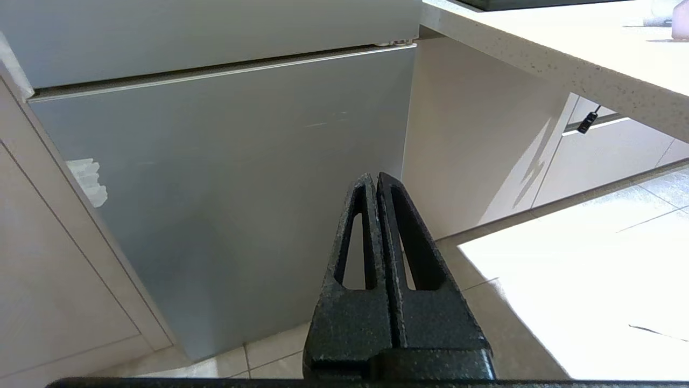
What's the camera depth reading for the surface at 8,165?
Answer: I'd say 59.9cm.
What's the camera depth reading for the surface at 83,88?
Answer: The camera is 51.7cm from the surface at 83,88.
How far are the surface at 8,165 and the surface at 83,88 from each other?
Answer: Close to 23.9cm.
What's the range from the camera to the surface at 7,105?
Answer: Depth: 55.1cm.
